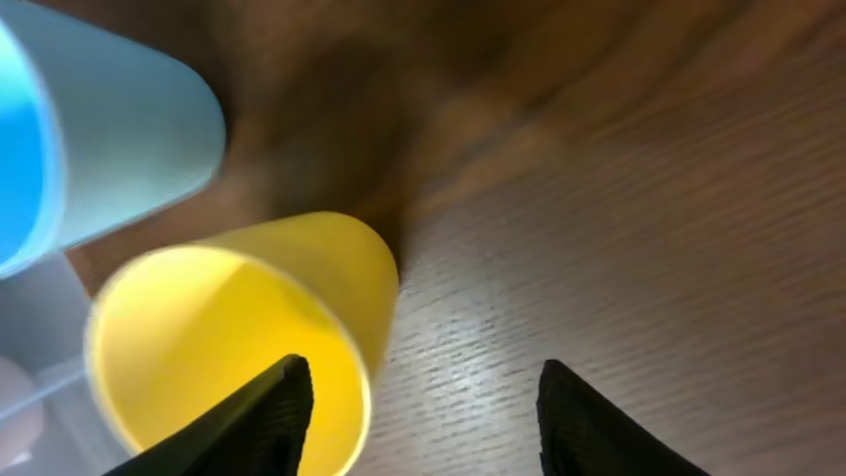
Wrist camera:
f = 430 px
Swinging the camera left or right would put the light blue cup at (107, 146) closer to the centre of view. Which is it?
left

Rotate this image 180 degrees: would the yellow cup at (238, 329) then appear higher than the light blue cup at (107, 146)?
yes

Is the x-value of the yellow cup at (238, 329) larger than that of the light blue cup at (107, 146) in the image?
yes

Someone sees this photo directly on a screen. Which half, left or right, should they look at to find the yellow cup at (238, 329)?
left

